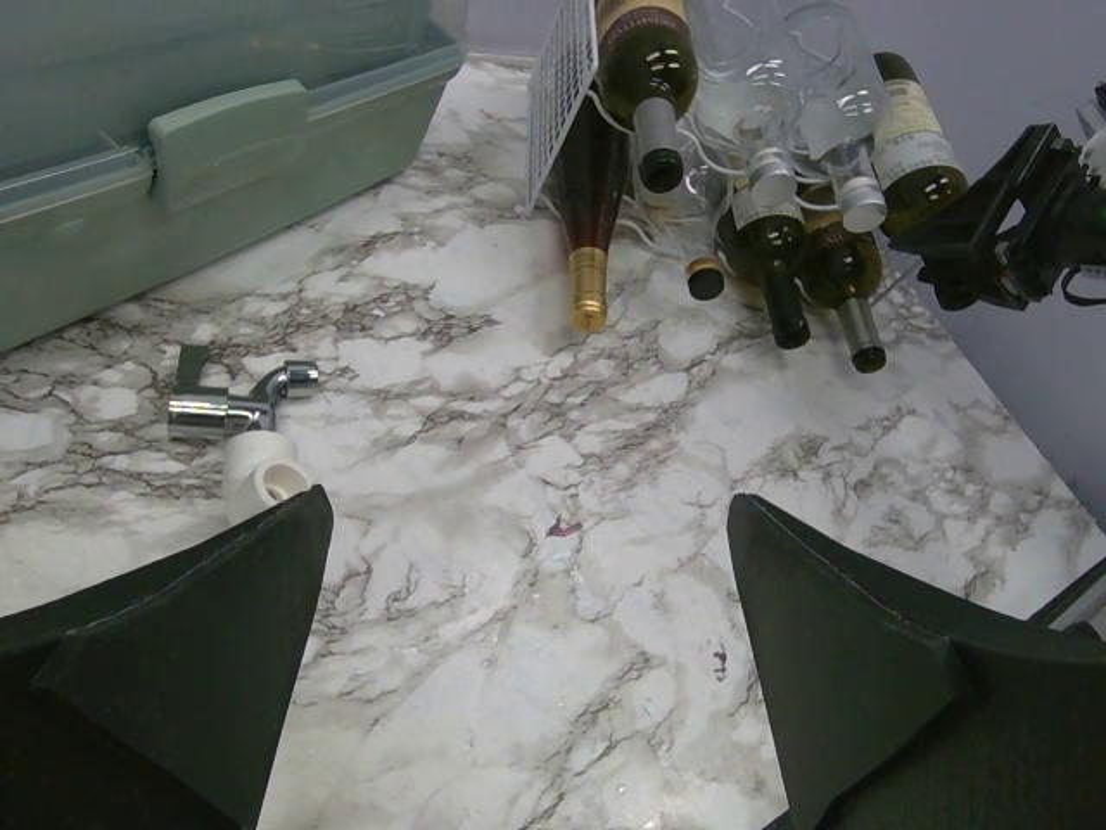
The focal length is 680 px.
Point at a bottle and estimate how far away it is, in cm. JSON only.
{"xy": [647, 51], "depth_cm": 47.6}
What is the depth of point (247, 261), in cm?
45.8
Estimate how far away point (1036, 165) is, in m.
0.476
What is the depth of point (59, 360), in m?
0.375
